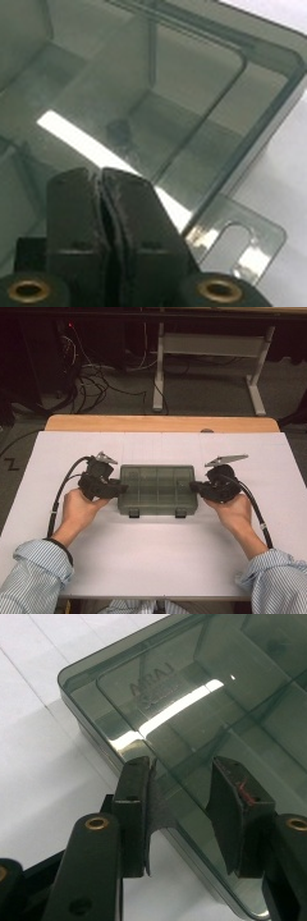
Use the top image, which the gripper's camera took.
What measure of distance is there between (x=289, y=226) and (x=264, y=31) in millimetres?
60

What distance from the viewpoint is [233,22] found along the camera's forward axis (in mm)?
149

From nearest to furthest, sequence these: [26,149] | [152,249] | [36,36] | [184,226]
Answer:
[152,249] → [184,226] → [26,149] → [36,36]

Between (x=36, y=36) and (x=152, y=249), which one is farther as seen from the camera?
(x=36, y=36)

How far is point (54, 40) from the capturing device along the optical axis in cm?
20.6

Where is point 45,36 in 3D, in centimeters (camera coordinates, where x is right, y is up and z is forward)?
(-4.3, 4.7, 20.1)

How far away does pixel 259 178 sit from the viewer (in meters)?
0.175

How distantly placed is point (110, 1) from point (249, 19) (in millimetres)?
45

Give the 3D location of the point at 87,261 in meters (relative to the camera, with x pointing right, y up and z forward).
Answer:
(-0.010, -0.017, 0.078)

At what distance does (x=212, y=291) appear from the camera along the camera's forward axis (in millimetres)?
75

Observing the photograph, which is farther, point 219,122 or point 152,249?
point 219,122

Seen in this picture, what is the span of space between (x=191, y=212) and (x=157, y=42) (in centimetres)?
7.2

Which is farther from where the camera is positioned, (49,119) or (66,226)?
(49,119)

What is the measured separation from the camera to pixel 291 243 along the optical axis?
16.2 cm

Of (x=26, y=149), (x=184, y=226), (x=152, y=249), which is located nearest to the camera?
(x=152, y=249)

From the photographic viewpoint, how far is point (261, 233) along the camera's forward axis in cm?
12.6

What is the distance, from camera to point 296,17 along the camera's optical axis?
0.703 feet

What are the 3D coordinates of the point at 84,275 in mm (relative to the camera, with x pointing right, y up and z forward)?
(-11, -19, 78)

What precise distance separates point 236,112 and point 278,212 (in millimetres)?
50

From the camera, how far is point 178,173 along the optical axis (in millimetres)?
121

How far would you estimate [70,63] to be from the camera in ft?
0.659

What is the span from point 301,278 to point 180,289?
3.64 inches

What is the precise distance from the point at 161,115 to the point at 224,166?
0.065 m
